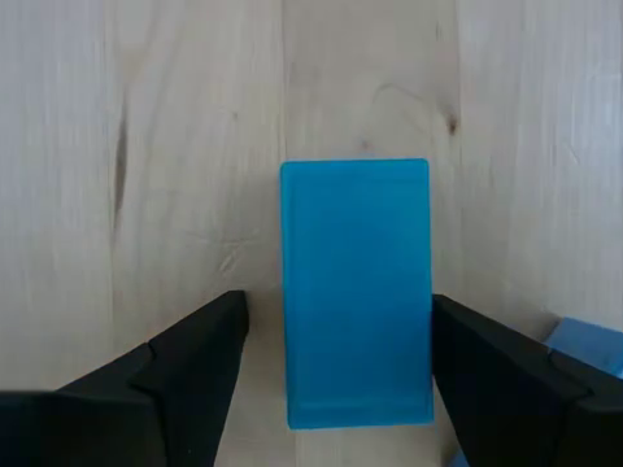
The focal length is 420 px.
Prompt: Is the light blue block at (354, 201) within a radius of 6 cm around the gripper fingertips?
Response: yes

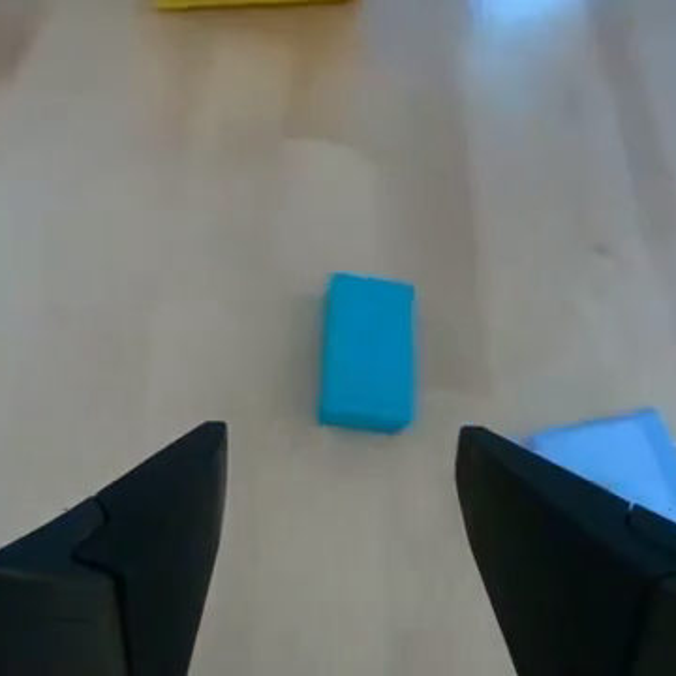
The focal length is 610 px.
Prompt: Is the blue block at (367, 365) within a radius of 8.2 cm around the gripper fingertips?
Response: no

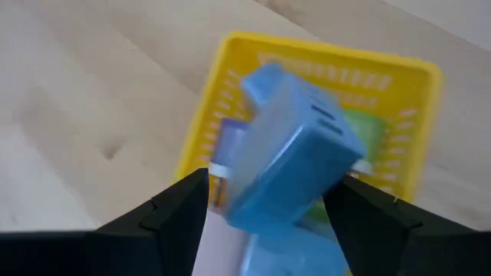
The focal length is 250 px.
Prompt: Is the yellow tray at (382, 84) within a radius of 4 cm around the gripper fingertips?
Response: no

